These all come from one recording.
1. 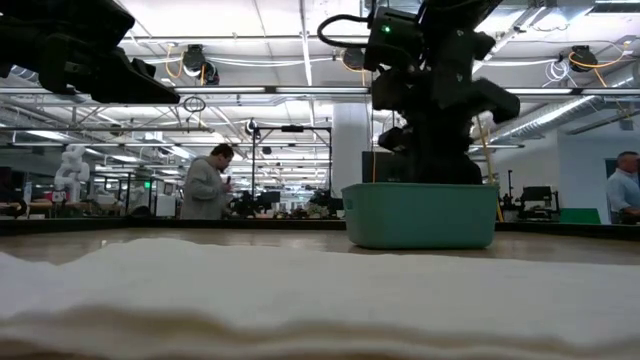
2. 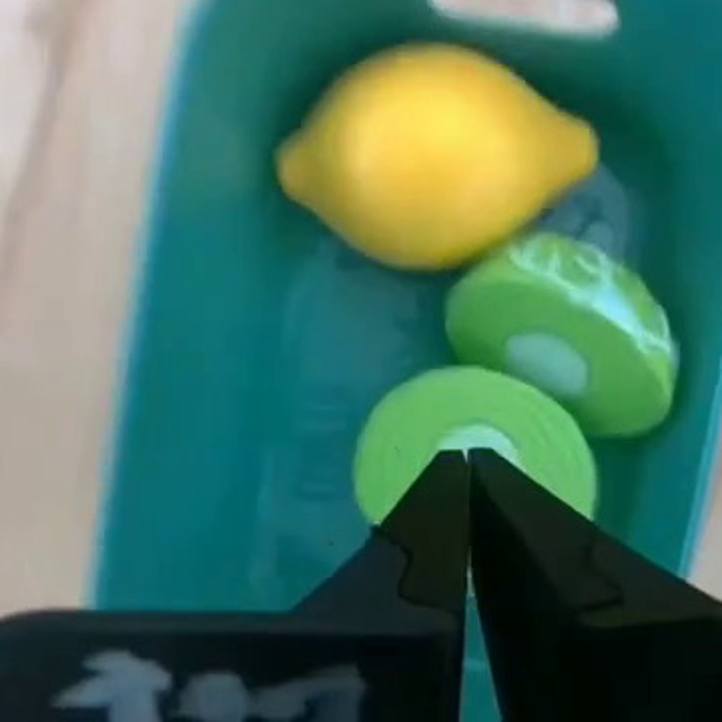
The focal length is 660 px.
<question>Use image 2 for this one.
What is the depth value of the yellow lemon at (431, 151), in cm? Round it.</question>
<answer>Close to 12 cm.</answer>
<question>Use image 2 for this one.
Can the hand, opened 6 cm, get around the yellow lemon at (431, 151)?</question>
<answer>yep</answer>
